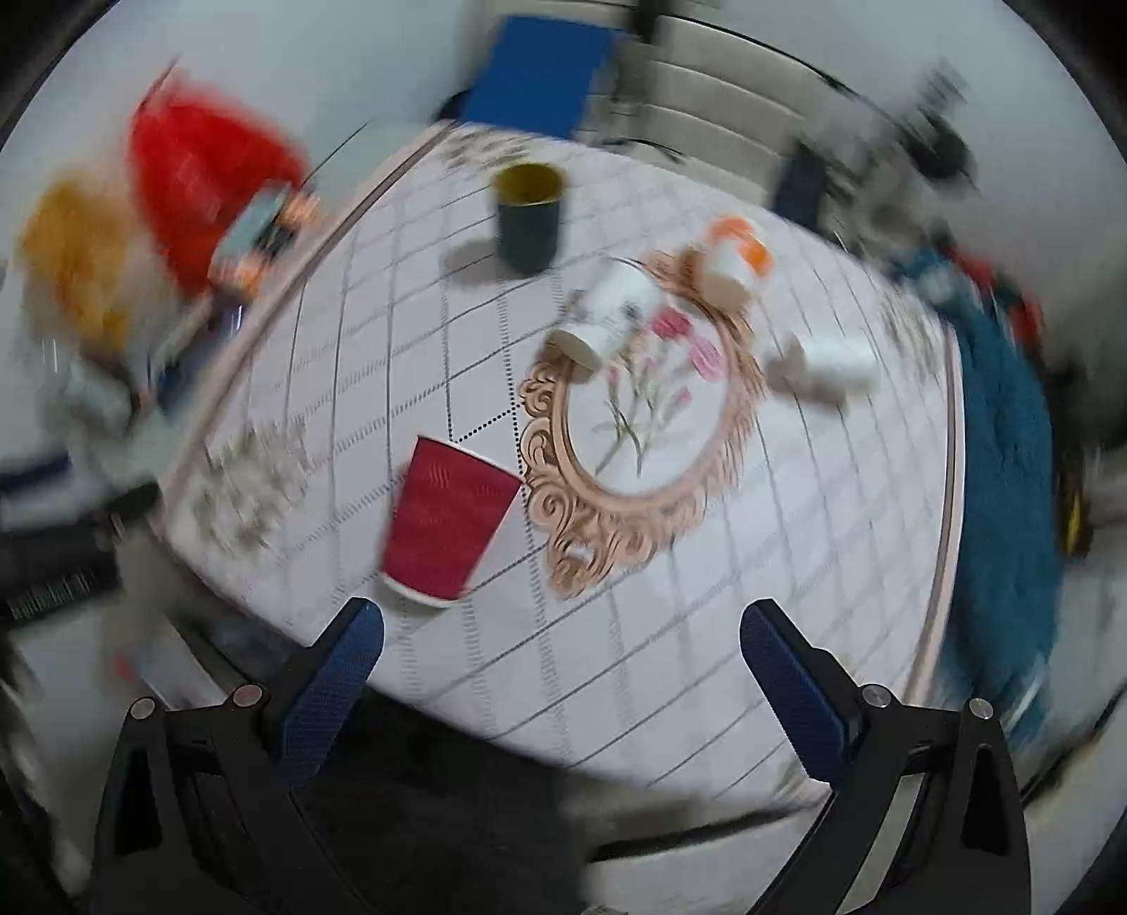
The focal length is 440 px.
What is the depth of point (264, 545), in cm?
33.4
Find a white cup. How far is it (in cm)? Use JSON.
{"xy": [624, 297], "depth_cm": 34.2}
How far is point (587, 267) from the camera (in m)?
0.420
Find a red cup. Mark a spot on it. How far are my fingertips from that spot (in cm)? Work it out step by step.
Where the fingertips would meet: pixel (563, 598), depth ≈ 12.9 cm
Red cup: pixel (456, 497), depth ≈ 29.2 cm
Ahead = object depth − fingertip depth = 29.2 − 12.9 = 16.3 cm
Right of the fingertips ≈ -7.2 cm
Down from the fingertips ≈ -2.4 cm
Total distance = √(ahead² + right² + down²) = √(16.3² + (-7.2)² + (-2.4)²) = 18.0 cm
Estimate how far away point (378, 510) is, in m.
0.350
